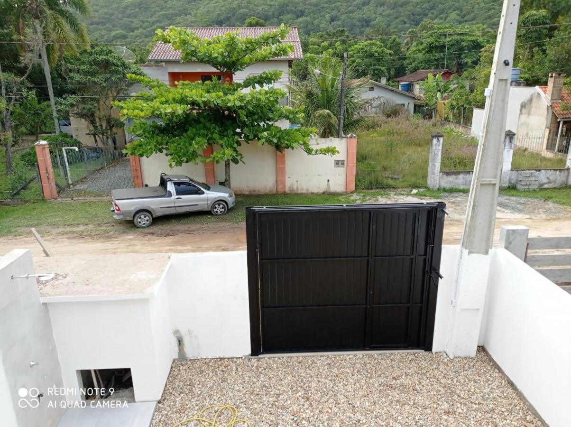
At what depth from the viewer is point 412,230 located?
5398 mm

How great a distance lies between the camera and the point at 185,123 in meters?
11.8

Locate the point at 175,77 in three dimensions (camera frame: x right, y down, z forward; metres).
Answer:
(-5.90, -7.27, 20.97)

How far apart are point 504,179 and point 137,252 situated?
13054mm

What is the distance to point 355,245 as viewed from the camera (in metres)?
5.47

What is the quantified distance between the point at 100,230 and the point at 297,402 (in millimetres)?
8775

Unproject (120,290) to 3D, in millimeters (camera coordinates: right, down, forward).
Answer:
(-1983, 919, 4703)

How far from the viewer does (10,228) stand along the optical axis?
11586 millimetres

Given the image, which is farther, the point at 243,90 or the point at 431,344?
the point at 243,90

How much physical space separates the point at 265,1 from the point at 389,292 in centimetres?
5102

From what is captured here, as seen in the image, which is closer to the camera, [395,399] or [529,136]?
[395,399]

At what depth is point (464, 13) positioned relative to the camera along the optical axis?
4456 cm

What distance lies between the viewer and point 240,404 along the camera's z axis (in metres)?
4.91

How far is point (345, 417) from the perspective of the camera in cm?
469

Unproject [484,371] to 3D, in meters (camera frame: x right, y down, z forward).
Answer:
(2.75, 2.18, 5.42)

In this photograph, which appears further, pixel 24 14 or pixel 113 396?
pixel 24 14

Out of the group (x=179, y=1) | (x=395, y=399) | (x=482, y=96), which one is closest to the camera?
(x=395, y=399)

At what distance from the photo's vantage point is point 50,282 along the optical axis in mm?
4898

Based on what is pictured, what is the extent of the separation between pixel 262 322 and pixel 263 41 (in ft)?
29.1

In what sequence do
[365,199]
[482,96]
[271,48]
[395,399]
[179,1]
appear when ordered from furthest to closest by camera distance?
[179,1] → [482,96] → [365,199] → [271,48] → [395,399]

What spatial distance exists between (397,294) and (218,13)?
4398 centimetres

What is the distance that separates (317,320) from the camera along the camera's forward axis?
5738 mm

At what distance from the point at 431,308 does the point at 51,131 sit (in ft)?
96.9
